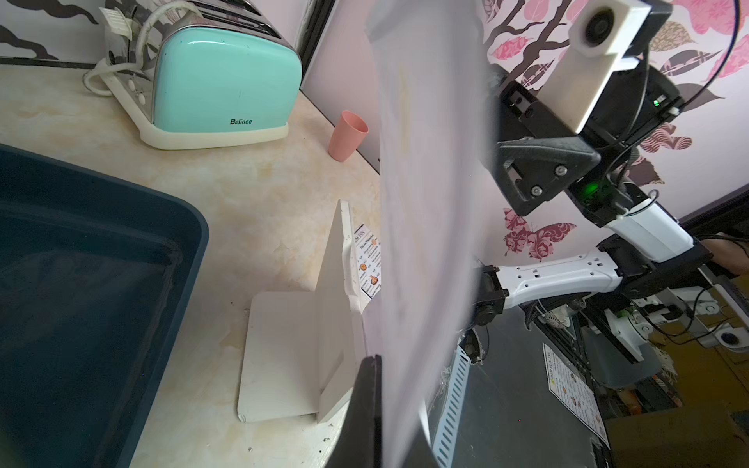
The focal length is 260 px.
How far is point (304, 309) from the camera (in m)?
0.386
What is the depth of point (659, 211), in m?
0.341
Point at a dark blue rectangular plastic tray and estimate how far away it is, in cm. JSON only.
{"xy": [102, 242], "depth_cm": 30.7}
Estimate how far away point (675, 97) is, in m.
0.237
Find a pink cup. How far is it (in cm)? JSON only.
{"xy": [349, 132], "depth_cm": 63.8}
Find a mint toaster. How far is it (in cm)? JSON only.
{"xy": [212, 90], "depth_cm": 40.6}
